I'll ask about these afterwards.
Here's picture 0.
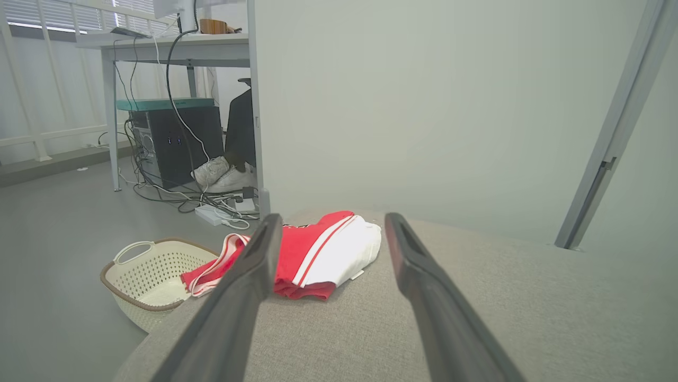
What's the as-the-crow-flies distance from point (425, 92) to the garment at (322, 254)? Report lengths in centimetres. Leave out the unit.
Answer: 58.6
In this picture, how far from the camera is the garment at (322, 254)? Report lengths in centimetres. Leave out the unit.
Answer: 33.7
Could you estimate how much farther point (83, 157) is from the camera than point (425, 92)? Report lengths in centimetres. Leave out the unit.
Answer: 121.7
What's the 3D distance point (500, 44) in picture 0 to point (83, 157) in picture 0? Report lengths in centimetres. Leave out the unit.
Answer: 271.1
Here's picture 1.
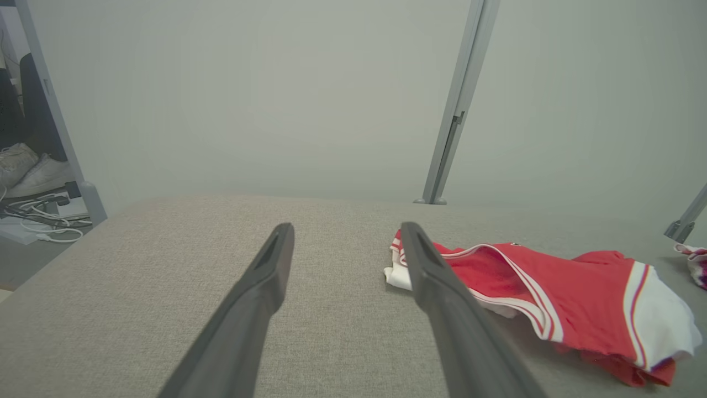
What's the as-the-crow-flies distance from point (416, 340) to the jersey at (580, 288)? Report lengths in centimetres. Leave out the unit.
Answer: 17.1
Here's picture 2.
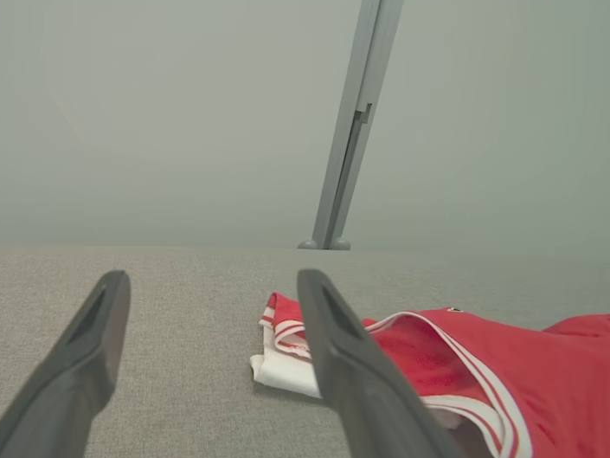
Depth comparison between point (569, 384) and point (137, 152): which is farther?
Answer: point (137, 152)
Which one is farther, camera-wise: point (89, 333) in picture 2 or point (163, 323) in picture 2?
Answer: point (163, 323) in picture 2
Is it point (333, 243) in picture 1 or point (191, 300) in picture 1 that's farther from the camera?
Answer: point (333, 243) in picture 1
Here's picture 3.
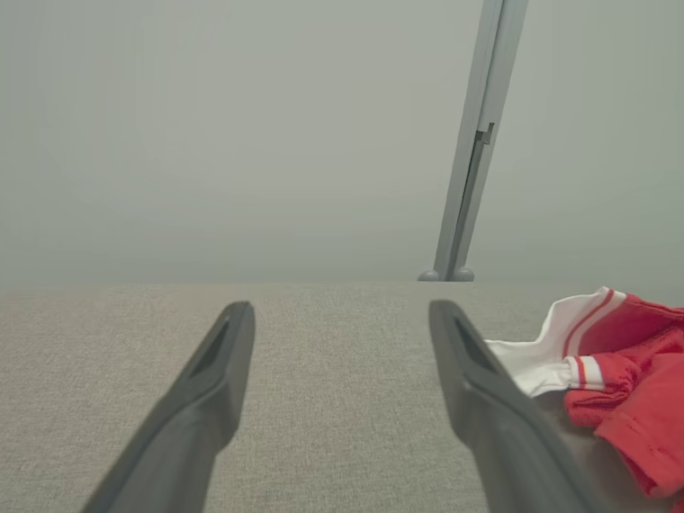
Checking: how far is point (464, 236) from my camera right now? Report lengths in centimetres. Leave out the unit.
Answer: 80.6
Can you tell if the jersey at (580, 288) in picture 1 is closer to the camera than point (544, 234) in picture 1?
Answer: yes
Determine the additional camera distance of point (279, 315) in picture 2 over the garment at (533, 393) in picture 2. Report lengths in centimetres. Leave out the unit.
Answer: 4.9
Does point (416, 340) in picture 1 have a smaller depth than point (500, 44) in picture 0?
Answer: yes
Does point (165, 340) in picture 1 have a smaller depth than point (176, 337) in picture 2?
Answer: yes
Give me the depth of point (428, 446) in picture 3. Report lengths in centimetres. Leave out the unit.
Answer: 26.1
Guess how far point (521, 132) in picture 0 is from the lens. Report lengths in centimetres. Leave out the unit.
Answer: 66.3
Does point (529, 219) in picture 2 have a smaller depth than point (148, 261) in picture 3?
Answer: no
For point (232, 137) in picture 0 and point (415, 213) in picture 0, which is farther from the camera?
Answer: point (232, 137) in picture 0
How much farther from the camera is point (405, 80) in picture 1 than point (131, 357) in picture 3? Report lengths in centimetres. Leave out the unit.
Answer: 34.1
